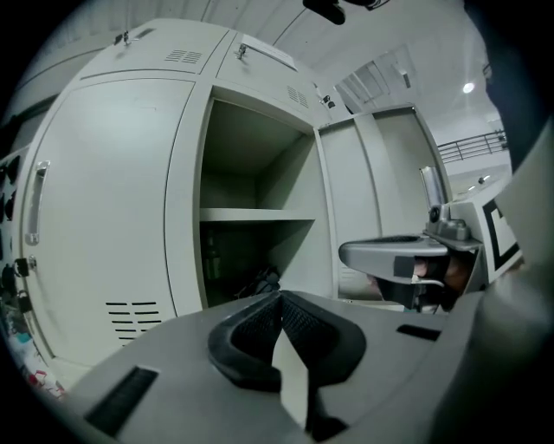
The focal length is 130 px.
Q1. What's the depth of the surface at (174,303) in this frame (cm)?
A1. 10.3 centimetres.

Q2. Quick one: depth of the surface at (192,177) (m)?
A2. 0.130 metres.

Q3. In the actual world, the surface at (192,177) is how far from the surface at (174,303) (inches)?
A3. 5.5 inches.

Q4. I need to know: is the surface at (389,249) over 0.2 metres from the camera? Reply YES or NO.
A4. NO.

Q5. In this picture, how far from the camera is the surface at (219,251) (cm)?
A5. 49.3 centimetres.

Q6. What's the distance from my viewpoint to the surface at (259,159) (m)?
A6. 0.439 metres.

